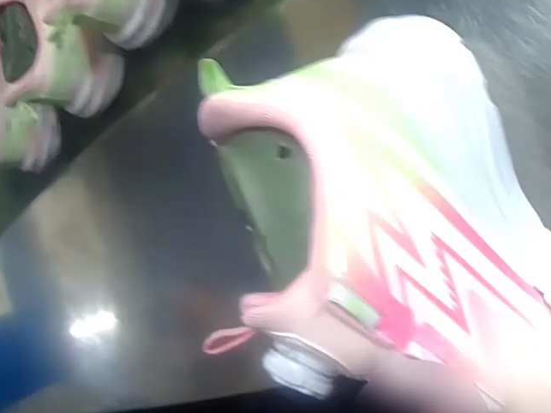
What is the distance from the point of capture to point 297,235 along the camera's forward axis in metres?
0.206

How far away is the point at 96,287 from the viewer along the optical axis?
1.639 ft

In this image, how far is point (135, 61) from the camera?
44.3 centimetres

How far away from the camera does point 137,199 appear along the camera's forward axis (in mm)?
446

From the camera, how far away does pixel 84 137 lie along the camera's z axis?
1.620 ft

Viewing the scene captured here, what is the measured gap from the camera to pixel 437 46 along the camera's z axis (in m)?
0.217

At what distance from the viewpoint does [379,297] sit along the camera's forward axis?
7.24 inches

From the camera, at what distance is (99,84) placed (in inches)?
17.38
